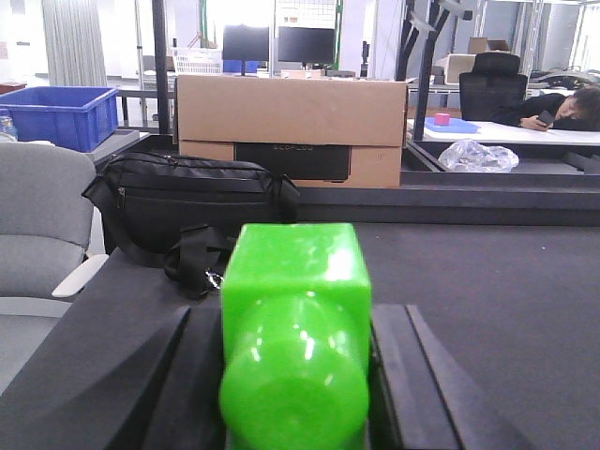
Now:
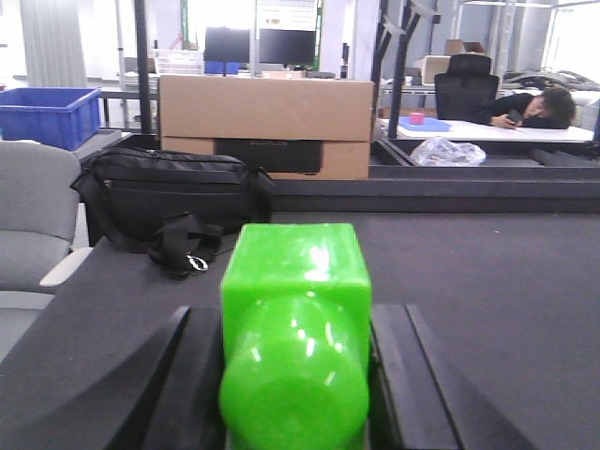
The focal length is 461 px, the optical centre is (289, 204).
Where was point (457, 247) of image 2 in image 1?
[500, 265]
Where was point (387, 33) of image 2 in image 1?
[414, 30]
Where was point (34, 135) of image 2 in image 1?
[49, 135]
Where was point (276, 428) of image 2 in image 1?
moved
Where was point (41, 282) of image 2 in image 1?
[55, 291]
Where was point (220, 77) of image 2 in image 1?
[239, 76]
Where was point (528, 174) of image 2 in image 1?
[569, 182]
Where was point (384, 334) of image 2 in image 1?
on the gripper
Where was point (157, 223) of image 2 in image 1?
[174, 234]
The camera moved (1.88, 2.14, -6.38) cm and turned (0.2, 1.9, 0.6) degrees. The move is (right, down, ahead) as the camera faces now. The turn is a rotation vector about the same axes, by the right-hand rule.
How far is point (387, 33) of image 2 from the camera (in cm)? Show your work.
In image 1: (414, 30)
Lens distortion: small
With the camera's turn undone = (414, 30) rotated by (-0.2, -1.9, -0.6) degrees = (396, 32)
Parallax in x = 396 − 387 = 9 px, too small to triangulate
Depth by eye ≈ 173.1 cm
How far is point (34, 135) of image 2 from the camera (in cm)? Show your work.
In image 1: (49, 135)
Lens distortion: small
With the camera's turn undone = (49, 135) rotated by (-0.2, -1.9, -0.6) degrees = (29, 138)
Parallax in x = 29 − 34 = -5 px, too small to triangulate
Depth by eye ≈ 146.1 cm
